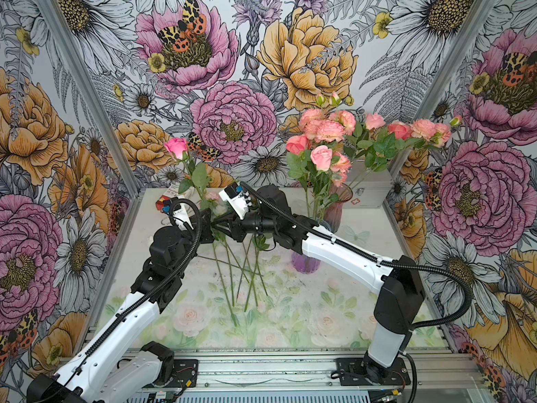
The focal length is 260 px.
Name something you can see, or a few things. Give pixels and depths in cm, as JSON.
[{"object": "dark pink glass vase", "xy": [333, 210], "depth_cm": 98.2}]
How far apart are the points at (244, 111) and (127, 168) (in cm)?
58.1
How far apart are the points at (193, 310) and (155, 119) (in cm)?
72.0
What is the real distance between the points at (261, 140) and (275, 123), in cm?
9.3
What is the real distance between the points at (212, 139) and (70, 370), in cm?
87.1
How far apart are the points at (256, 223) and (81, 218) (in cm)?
62.7
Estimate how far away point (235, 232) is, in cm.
67.8
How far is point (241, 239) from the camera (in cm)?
67.4
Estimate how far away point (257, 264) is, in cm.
97.4
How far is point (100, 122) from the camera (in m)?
0.969
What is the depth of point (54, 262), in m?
0.759
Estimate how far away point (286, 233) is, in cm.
59.4
